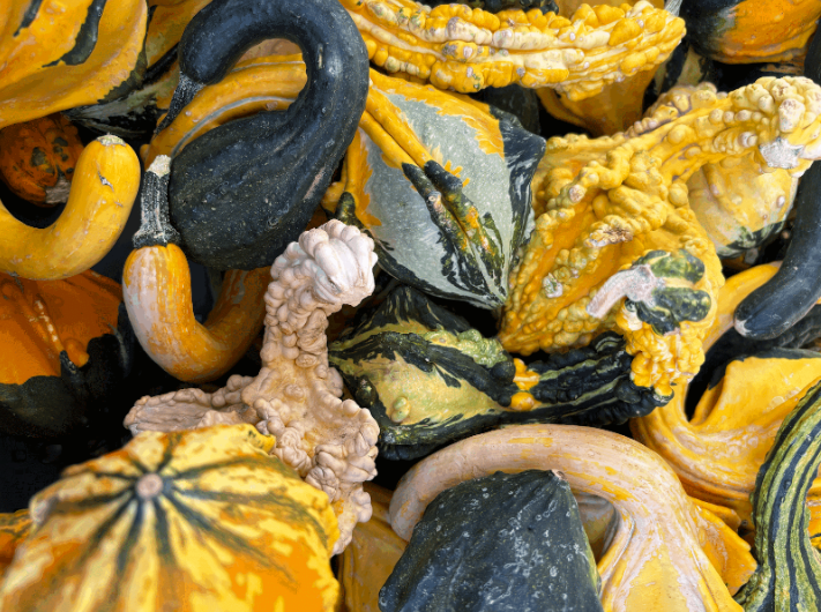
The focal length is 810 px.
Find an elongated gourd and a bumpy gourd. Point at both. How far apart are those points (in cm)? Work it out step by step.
Elongated gourd: at (173, 297), depth ≈ 37.9 cm
Bumpy gourd: at (298, 375), depth ≈ 40.3 cm
Difference across the image ≈ 6.8 cm
Depth difference = 40.3 − 37.9 = 2.4 cm
Distance = √(difference across the image² + depth difference²) = √(6.8² + 2.4²) = 7.2 cm
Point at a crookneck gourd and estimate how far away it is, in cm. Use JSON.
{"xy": [472, 379], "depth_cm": 43.8}
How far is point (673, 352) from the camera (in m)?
0.407
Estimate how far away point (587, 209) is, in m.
0.449
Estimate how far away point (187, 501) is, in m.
0.289
